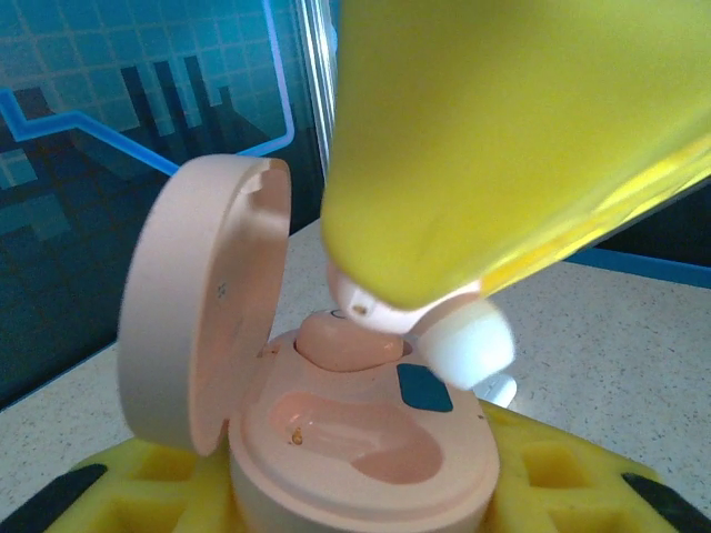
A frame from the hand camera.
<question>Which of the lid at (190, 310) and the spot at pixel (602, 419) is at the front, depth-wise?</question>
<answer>the lid at (190, 310)</answer>
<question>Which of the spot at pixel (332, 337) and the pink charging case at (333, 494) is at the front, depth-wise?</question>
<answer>the pink charging case at (333, 494)</answer>
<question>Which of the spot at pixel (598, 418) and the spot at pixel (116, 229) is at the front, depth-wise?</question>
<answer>the spot at pixel (598, 418)</answer>
